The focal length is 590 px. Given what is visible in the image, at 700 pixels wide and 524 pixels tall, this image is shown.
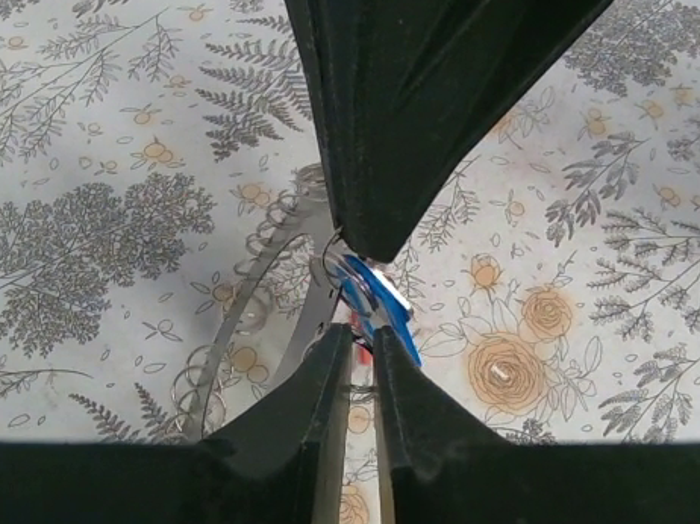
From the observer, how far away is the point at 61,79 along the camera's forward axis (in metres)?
0.35

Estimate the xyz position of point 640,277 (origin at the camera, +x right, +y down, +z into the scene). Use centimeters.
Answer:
(16.2, 0.9, 32.2)

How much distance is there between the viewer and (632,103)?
381 mm

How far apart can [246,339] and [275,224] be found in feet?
0.21

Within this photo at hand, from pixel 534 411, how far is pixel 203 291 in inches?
6.80

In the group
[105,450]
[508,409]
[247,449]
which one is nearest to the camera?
[105,450]

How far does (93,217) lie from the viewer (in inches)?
12.20

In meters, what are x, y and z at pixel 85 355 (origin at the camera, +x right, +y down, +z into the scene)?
(-0.123, 0.043, 0.277)

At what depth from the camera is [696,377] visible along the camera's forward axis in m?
0.30

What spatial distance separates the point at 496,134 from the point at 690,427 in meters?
0.20

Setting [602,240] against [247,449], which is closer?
[247,449]

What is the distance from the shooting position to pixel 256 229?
0.32 m

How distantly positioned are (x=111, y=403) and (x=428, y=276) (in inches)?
6.48

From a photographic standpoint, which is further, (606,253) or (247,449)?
(606,253)

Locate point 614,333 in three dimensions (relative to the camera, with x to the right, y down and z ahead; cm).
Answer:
(14.0, 3.8, 30.5)

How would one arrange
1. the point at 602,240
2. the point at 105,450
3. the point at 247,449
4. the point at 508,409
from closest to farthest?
the point at 105,450 < the point at 247,449 < the point at 508,409 < the point at 602,240

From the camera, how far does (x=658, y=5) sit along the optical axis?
43.1 centimetres

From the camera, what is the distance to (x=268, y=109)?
1.154 ft

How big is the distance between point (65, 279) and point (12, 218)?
0.05m

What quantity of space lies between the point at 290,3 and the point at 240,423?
0.255 ft

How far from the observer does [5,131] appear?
329 millimetres

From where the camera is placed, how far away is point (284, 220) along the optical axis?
1.027 ft
